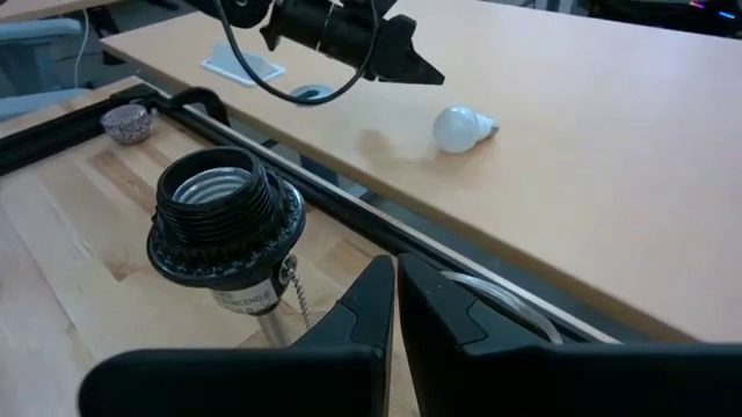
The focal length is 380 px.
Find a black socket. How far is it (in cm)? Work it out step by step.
Pixel: (228, 217)
Edge pixels: (155, 214), (297, 241)
Size in pixels = √((297 − 155)² + (241 − 214)²) = 145 px
True size ≈ 4.8 cm
Depth = focal length × true size ÷ size in pixels = 380 × 4.8 ÷ 145 = 12.6 cm
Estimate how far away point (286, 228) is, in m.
0.13
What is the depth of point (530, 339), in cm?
6.0
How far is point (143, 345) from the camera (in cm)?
31.6
